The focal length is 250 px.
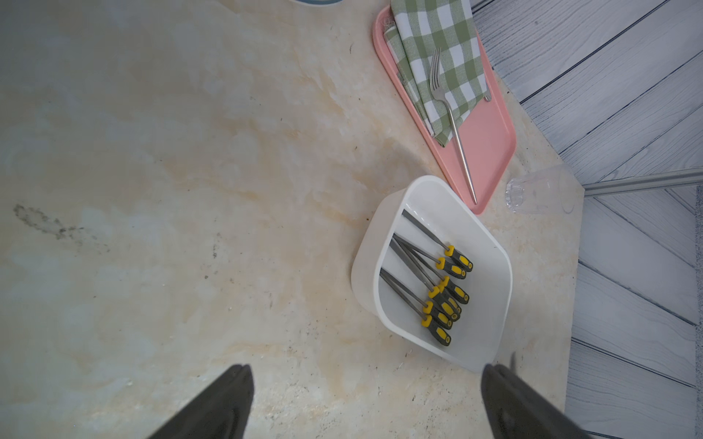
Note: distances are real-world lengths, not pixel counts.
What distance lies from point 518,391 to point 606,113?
2.436 feet

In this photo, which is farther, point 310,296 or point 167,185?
point 310,296

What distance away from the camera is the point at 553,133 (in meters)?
0.612

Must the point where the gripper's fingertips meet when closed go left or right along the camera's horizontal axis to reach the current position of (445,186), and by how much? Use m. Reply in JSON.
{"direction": "right", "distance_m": 0.097}

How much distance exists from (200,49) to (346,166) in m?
0.161

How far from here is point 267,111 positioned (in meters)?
0.237

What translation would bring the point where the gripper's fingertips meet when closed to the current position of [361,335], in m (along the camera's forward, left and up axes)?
(0.197, -0.004, -0.067)

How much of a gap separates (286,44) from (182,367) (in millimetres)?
292

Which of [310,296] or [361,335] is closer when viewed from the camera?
[310,296]

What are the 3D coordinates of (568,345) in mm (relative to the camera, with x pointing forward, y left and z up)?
(655, -563, -287)

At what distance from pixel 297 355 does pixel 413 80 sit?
1.128 ft

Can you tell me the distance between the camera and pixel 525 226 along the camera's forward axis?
52.9 cm

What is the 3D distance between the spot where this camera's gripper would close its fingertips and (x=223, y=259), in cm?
17.0

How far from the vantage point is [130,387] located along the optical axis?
179mm

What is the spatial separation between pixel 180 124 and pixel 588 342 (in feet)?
3.235

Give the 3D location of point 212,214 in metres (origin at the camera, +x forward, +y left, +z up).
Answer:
(0.210, 0.125, 0.012)

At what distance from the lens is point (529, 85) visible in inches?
19.90

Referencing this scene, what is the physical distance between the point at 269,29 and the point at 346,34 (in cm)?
9.3

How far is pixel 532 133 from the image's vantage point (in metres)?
0.558

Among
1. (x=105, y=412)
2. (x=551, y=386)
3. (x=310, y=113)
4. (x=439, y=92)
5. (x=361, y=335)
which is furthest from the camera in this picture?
(x=551, y=386)

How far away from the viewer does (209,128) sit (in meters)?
0.210

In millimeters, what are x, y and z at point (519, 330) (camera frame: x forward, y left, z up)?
(505, -330, -192)

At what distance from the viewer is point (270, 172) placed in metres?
0.238

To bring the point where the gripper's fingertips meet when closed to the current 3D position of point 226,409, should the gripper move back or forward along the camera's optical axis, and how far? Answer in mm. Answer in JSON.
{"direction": "back", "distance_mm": 20}

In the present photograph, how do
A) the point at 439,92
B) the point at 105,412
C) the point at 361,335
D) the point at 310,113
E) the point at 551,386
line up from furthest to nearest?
1. the point at 551,386
2. the point at 439,92
3. the point at 361,335
4. the point at 310,113
5. the point at 105,412

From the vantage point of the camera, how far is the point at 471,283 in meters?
0.392

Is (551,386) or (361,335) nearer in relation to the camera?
(361,335)
